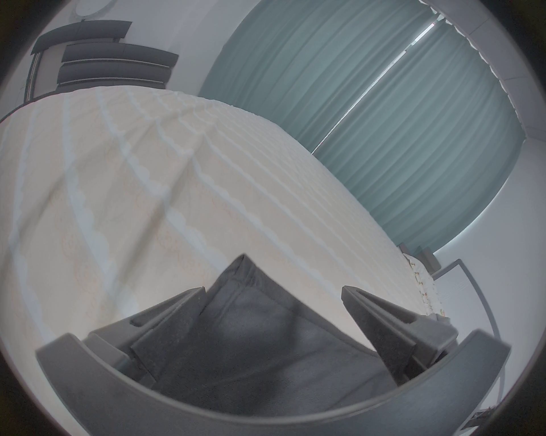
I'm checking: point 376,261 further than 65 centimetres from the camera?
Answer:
No
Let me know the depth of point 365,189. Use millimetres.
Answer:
Around 1195 millimetres
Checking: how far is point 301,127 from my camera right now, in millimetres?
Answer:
Around 1204 millimetres
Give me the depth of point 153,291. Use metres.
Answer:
Around 0.079 metres
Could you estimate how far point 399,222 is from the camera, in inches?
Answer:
Around 46.5 inches
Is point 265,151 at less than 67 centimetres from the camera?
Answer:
Yes
